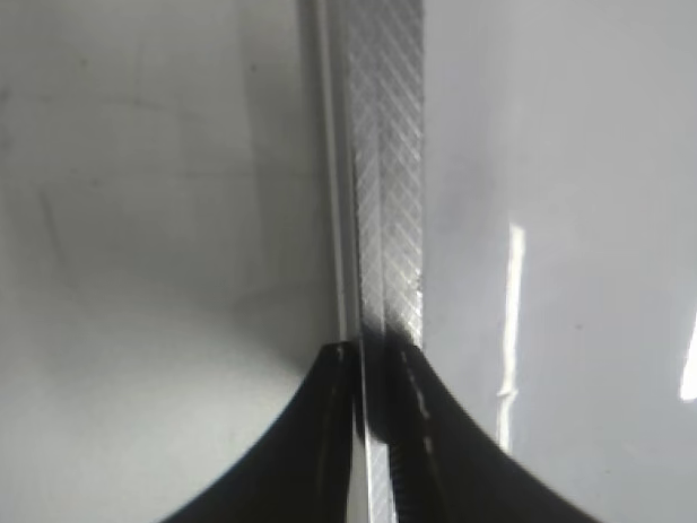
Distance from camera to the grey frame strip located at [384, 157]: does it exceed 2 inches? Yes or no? yes
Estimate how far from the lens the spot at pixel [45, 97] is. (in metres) 0.088 metres, roughly.
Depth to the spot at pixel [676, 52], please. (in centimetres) Around 11.9 centimetres.
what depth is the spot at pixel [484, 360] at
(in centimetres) 13.3 centimetres, roughly.
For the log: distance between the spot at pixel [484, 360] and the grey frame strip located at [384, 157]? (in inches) Straight line: 2.3 inches.
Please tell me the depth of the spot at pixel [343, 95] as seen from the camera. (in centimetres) Depth: 10.0 centimetres.
